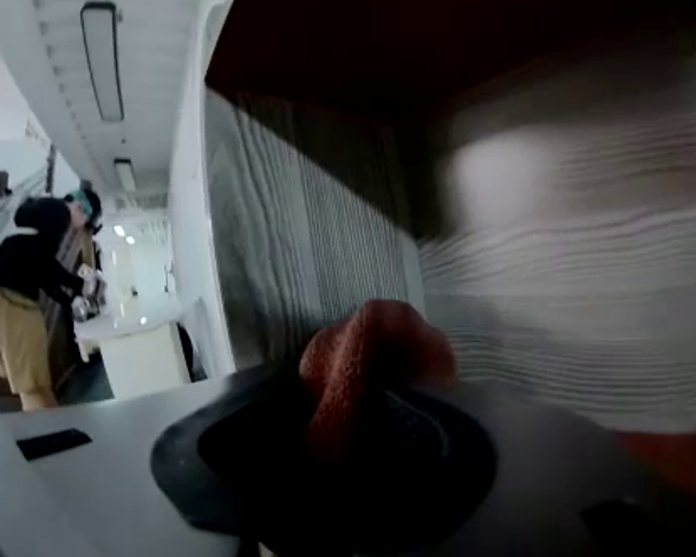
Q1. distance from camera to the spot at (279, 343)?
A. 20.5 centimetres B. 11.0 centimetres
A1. B

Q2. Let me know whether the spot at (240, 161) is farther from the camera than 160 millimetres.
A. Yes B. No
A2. B

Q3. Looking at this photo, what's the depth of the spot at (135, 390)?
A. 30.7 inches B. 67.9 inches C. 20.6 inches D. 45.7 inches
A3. A

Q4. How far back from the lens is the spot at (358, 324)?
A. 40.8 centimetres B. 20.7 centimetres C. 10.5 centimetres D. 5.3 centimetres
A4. C

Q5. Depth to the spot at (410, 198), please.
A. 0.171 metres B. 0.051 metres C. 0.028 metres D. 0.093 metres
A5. A

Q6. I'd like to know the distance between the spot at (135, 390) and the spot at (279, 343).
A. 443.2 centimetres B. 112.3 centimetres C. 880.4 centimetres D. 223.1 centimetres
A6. B

